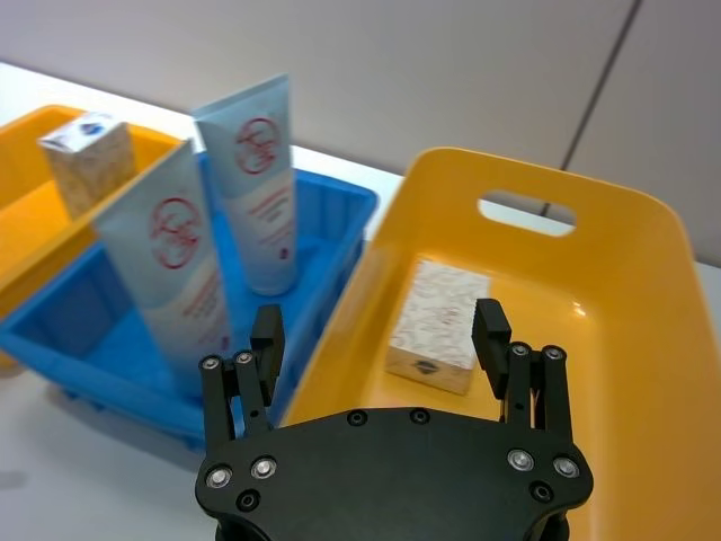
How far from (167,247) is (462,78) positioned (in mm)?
335

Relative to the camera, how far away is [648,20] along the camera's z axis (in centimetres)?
34.0

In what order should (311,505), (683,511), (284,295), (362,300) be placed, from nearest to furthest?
(311,505), (683,511), (362,300), (284,295)

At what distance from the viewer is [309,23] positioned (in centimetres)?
45.4

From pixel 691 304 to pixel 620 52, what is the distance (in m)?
0.22

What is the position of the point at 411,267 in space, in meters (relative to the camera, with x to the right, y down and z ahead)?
(0.046, 0.000, 0.418)

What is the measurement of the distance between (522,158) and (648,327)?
0.22m

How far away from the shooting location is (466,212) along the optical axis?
1.293 feet

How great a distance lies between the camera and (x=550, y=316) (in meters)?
0.40

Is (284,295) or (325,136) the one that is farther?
(325,136)

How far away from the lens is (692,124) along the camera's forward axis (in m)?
0.38

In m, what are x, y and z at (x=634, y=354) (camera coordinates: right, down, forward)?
(0.197, 0.063, 0.318)

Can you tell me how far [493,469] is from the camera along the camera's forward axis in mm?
108

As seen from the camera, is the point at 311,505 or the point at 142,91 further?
the point at 142,91

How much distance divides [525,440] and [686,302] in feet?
0.75

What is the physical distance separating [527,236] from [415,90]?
194 mm

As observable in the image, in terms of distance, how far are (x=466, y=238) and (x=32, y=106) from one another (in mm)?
580

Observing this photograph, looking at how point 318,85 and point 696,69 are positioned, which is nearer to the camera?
point 696,69

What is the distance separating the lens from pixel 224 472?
11.0 centimetres

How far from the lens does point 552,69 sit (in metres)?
0.39

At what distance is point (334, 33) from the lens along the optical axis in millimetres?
452

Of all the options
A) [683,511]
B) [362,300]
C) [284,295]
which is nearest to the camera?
[683,511]

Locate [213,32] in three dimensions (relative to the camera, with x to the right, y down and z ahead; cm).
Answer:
(-17.1, -27.1, 50.3)
